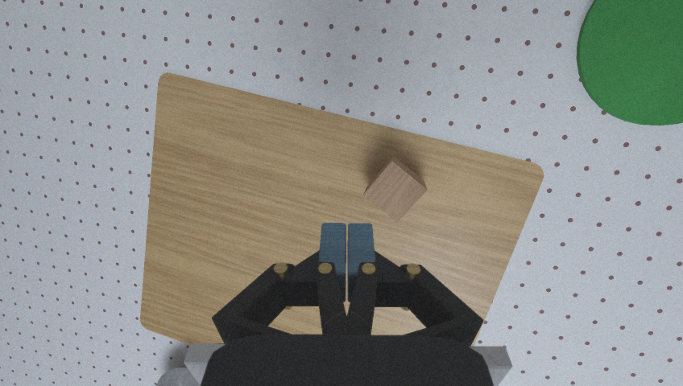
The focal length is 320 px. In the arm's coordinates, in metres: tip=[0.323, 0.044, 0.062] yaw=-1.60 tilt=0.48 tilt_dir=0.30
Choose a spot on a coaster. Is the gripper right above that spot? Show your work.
Coaster: at (634, 59)
Spot straight below the gripper: (368, 190)
Error right in the picture ≈ 0.161 m
Error up in the picture ≈ 0.084 m
Picture right, in the arm's axes = (cos(yaw), sin(yaw)) = (cos(-1.60), sin(-1.60)) = (-0.029, -1.000)
Picture up, in the arm's axes = (-sin(yaw), cos(yaw)) = (1.000, -0.029)
Move = error right · picture right + error up · picture up = 0.161 · (-0.029, -1.000) + 0.084 · (1.000, -0.029) = (0.079, -0.163) m
Goal = tip + move = (0.323, 0.044) + (0.079, -0.163) = (0.402, -0.119) m
Distance to move = √(0.079² + (-0.163)²) = 0.181 m
Lined up (within 0.02 m)? 0.181 ≥ 0.02, so no
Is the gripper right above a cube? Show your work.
Cube: at (395, 189)
Spot straight below the gripper: (368, 190)
Error right in the picture ≈ 0.019 m
Error up in the picture ≈ 0.002 m
Picture right, in the arm's axes = (cos(yaw), sin(yaw)) = (cos(-1.60), sin(-1.60)) = (-0.029, -1.000)
Picture up, in the arm's axes = (-sin(yaw), cos(yaw)) = (1.000, -0.029)
Move = error right · picture right + error up · picture up = 0.019 · (-0.029, -1.000) + 0.002 · (1.000, -0.029) = (0.001, -0.019) m
Goal = tip + move = (0.323, 0.044) + (0.001, -0.019) = (0.324, 0.025) m
Distance to move = √(0.001² + (-0.019)²) = 0.019 m
Lined up (within 0.02 m)? 0.019 < 0.02, so yes
